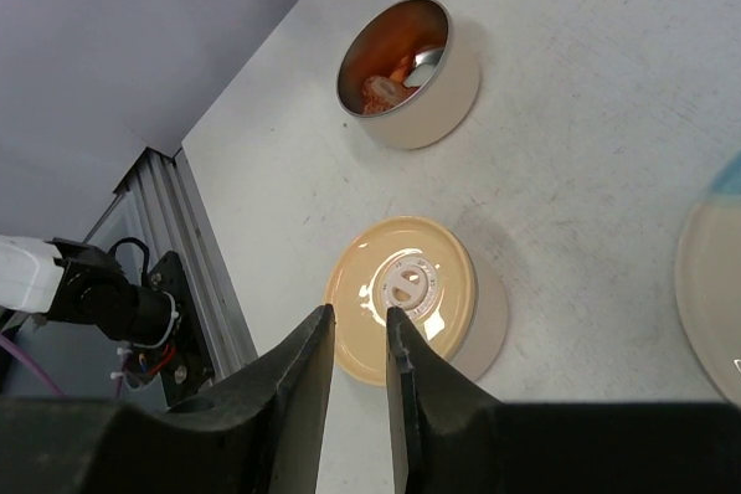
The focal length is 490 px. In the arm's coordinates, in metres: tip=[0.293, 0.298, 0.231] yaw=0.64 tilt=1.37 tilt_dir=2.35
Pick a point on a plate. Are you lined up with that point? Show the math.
Plate: pixel (725, 267)
Where the gripper would land, going straight down: (553, 408)
Gap right in the picture ≈ 0.110 m
Gap up in the picture ≈ 0.067 m
Picture right, in the arm's axes = (cos(yaw), sin(yaw)) = (cos(0.64), sin(0.64)) = (0.802, 0.597)
Picture up, in the arm's axes = (-sin(yaw), cos(yaw)) = (-0.597, 0.802)
Move = gap right × picture right + gap up × picture up = 0.110 × (0.802, 0.597) + 0.067 × (-0.597, 0.802) = (0.048, 0.119) m
Target = tip + move = (0.293, 0.298) + (0.048, 0.119) = (0.341, 0.417) m
Distance to move = √(0.048² + 0.119²) = 0.128 m
Lined up (within 0.02 m)? 0.128 ≥ 0.02, so no
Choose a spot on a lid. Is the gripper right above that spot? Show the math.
Lid: pixel (408, 264)
Where the gripper would land, going straight down: (553, 408)
Gap right in the picture ≈ -0.064 m
Gap up in the picture ≈ 0.087 m
Picture right, in the arm's axes = (cos(yaw), sin(yaw)) = (cos(0.64), sin(0.64)) = (0.802, 0.597)
Picture up, in the arm's axes = (-sin(yaw), cos(yaw)) = (-0.597, 0.802)
Move = gap right × picture right + gap up × picture up = -0.064 × (0.802, 0.597) + 0.087 × (-0.597, 0.802) = (-0.103, 0.032) m
Target = tip + move = (0.293, 0.298) + (-0.103, 0.032) = (0.190, 0.330) m
Distance to move = √((-0.103)² + 0.032²) = 0.108 m
Lined up (within 0.02 m)? 0.108 ≥ 0.02, so no
